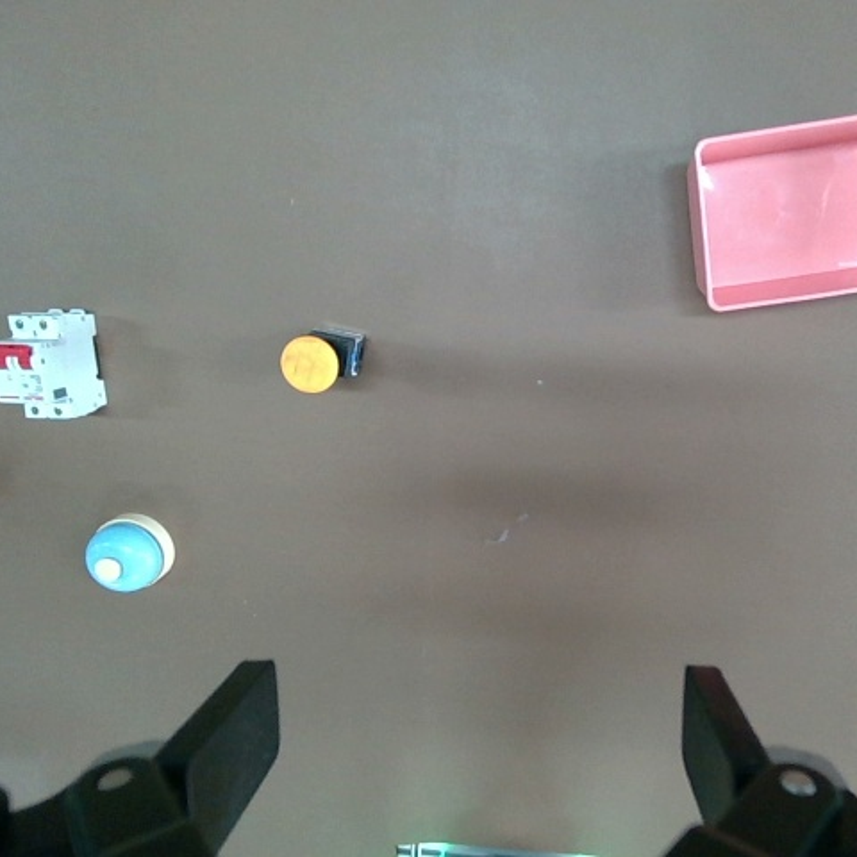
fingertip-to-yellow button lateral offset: Left: 0.134 m.
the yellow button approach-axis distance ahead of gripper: 0.309 m.
